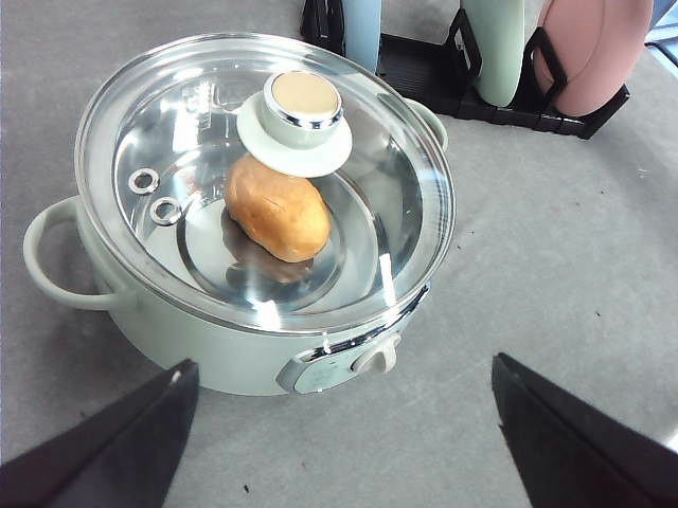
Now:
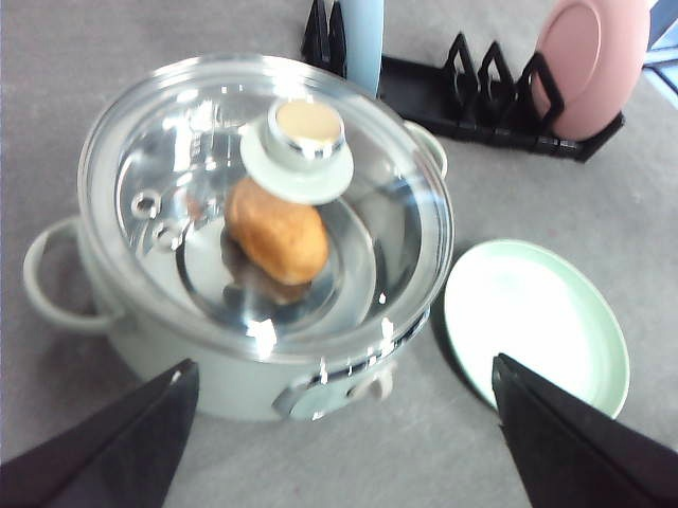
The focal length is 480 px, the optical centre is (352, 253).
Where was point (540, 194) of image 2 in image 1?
[543, 170]
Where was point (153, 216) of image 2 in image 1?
[151, 193]
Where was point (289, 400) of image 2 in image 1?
[293, 373]
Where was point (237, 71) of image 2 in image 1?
[233, 49]
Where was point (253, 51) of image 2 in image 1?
[250, 31]
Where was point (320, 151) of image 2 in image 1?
[317, 123]
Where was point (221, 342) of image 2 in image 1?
[224, 317]
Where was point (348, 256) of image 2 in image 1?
[349, 233]
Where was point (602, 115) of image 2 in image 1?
[605, 91]
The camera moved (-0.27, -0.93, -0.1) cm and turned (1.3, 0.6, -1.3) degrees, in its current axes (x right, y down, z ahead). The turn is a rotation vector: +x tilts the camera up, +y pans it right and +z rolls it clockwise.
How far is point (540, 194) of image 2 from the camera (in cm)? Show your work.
In image 1: (543, 170)
Lens distortion: small
With the camera's turn undone = (543, 170) rotated by (-1.3, -0.6, 1.3) degrees = (538, 186)
Shift in y = 186 - 194 = -8 px, too small to triangulate
Depth: about 62.3 cm
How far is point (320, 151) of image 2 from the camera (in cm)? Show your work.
In image 1: (317, 123)
Lens distortion: small
With the camera's turn undone = (317, 123) rotated by (-1.3, -0.6, 1.3) degrees = (315, 134)
Shift in y = 134 - 151 = -17 px
Pixels from centre = 134 - 253 = -119 px
Depth = (focal length * move down - pixels from centre * move ahead) / shift = (480 * (-0.93) - (-119) * (-0.1)) / (-17) = (-446.4 - 11.9) / (-17) = -458.3 / (-17) = 27.0 cm
